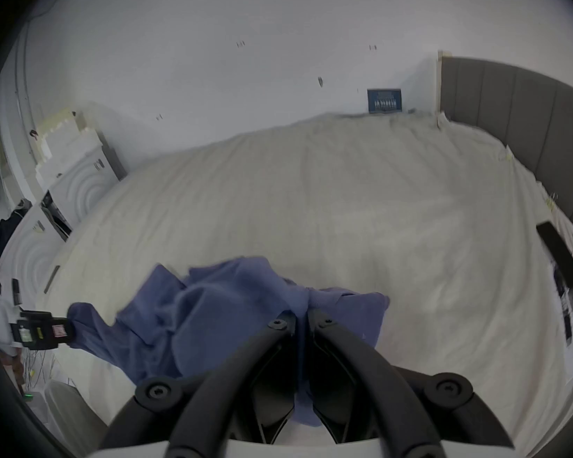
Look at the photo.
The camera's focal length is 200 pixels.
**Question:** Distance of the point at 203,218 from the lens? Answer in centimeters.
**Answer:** 42.3

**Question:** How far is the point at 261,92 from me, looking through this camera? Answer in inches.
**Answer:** 33.1

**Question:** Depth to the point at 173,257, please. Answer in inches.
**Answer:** 14.1

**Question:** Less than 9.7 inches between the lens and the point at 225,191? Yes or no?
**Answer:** no

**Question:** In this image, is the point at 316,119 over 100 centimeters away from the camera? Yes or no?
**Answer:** no

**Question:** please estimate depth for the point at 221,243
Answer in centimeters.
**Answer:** 35.1

